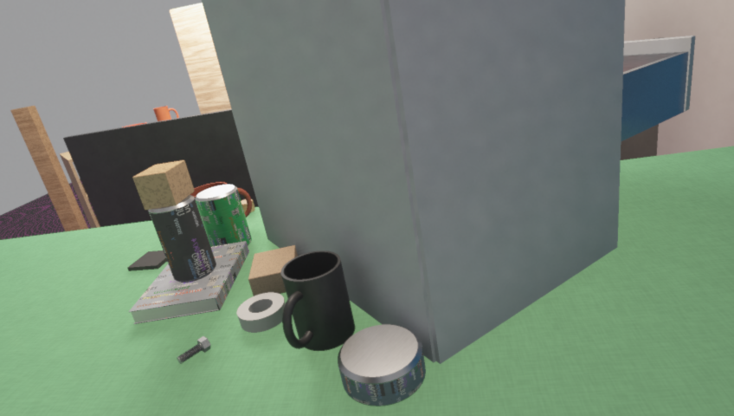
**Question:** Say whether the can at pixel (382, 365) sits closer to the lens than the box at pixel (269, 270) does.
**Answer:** Yes

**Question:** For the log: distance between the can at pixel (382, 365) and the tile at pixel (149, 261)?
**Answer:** 57.9cm

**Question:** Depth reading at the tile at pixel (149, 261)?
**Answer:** 82.5cm

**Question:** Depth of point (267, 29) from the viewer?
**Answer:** 52.5cm

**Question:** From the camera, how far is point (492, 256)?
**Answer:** 46.7cm

